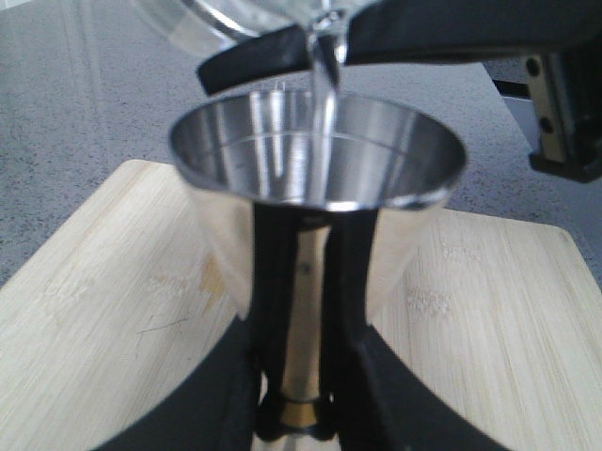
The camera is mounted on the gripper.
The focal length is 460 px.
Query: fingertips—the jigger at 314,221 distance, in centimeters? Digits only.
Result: 7.0
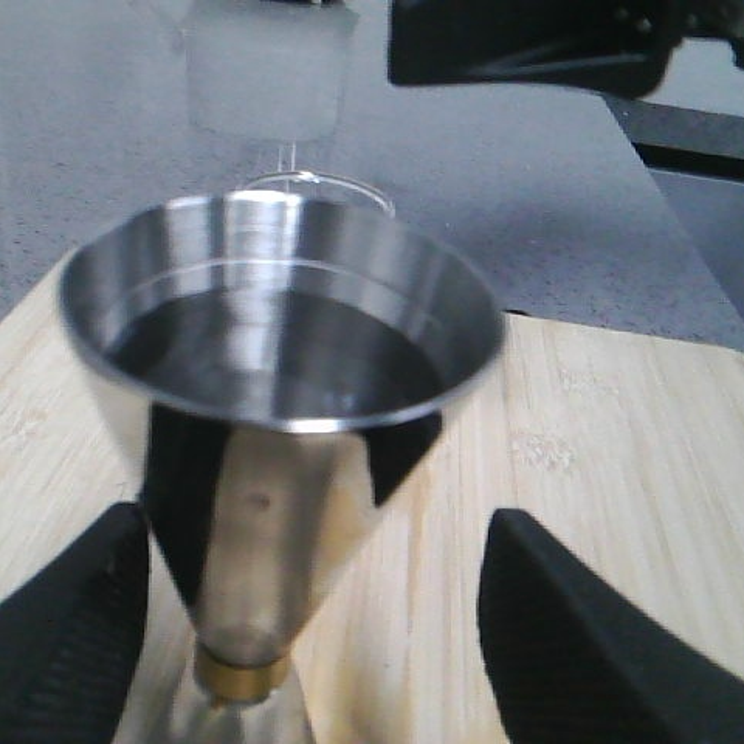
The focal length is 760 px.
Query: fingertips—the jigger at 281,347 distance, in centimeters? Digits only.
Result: 3.4
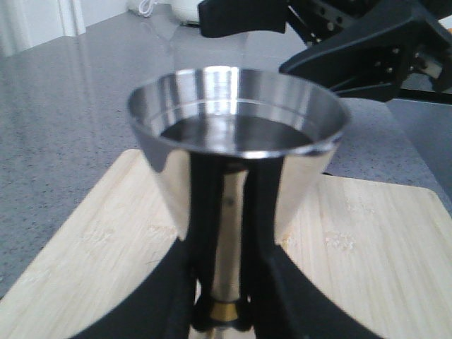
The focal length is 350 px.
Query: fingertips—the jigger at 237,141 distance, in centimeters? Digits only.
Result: 4.4
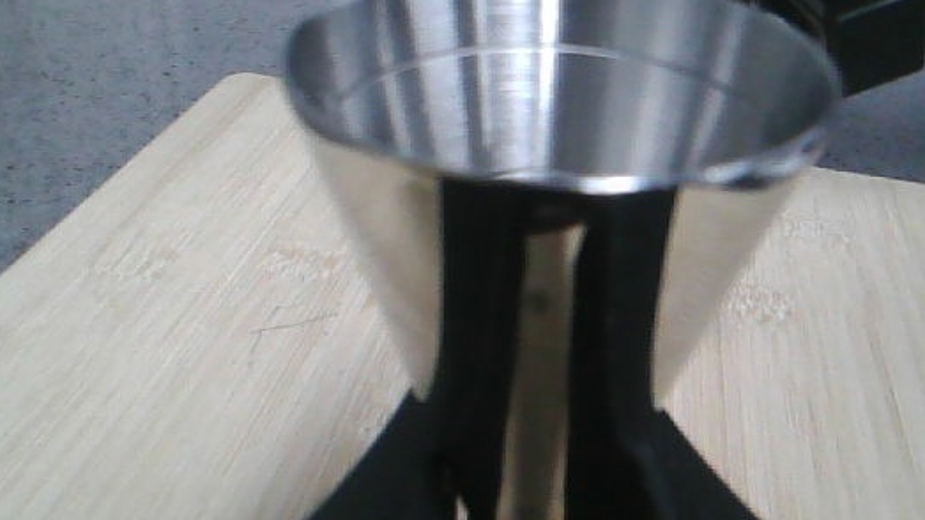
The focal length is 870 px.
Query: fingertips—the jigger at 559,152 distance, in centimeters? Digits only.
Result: 4.3
